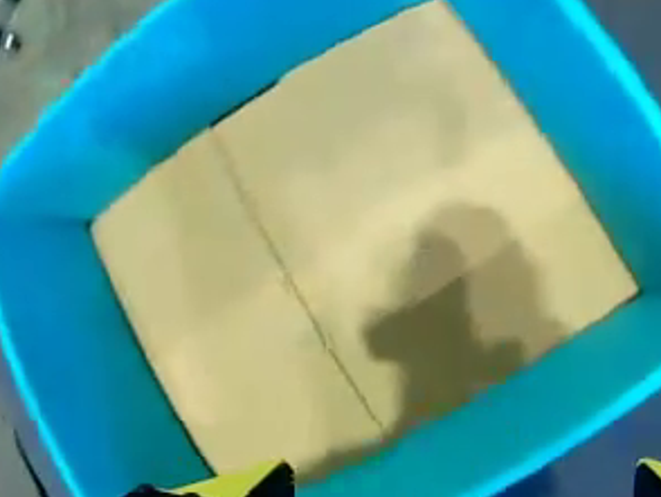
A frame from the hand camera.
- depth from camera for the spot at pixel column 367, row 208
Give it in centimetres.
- 33.7 cm
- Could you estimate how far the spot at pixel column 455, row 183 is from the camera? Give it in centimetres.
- 32.3 cm
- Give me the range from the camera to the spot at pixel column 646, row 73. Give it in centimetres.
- 29.9 cm
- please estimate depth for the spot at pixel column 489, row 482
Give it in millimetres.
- 177 mm
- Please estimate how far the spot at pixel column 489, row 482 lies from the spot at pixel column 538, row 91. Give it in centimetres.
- 23.8 cm
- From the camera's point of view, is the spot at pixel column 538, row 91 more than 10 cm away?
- yes
